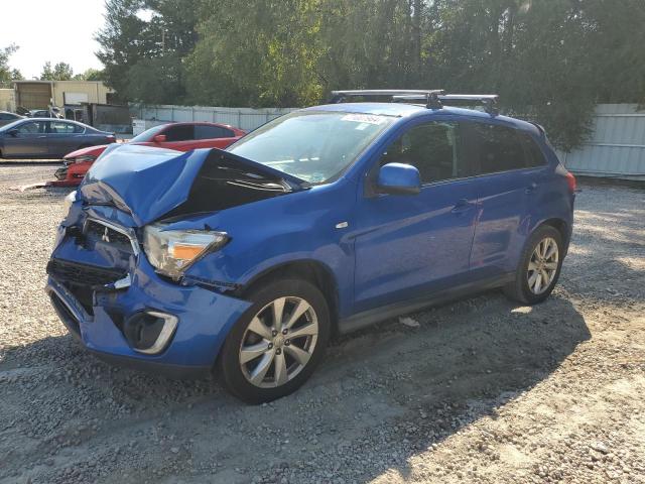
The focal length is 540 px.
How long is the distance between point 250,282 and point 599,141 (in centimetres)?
1628

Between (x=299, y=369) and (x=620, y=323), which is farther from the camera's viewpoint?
(x=620, y=323)

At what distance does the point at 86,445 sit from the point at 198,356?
0.72 metres

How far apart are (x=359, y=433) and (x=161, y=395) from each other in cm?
125

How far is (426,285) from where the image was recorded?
4.04m

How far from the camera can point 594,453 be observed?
115 inches

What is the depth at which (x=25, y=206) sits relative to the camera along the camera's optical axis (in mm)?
9789

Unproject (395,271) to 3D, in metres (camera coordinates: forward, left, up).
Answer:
(3.77, -0.51, -0.21)

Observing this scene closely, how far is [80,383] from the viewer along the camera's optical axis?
11.2 feet

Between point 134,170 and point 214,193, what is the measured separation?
1.84 feet

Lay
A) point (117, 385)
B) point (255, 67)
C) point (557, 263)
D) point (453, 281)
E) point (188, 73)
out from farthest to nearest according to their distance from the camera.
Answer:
point (188, 73)
point (255, 67)
point (557, 263)
point (453, 281)
point (117, 385)

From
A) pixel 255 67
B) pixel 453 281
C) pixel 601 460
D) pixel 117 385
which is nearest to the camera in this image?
pixel 601 460

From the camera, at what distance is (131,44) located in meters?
47.7

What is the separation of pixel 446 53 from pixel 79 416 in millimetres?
20089

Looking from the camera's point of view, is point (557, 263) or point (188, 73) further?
point (188, 73)

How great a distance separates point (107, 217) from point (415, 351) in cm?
237

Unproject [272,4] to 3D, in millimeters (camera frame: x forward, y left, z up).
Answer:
(24562, 2254, 10723)

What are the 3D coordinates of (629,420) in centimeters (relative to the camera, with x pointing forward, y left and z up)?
(324, -183, -107)

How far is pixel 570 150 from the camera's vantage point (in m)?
16.9

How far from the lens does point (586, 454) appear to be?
9.58 ft

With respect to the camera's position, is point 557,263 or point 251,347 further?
point 557,263

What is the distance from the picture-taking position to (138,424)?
305cm

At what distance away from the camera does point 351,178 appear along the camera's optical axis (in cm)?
353
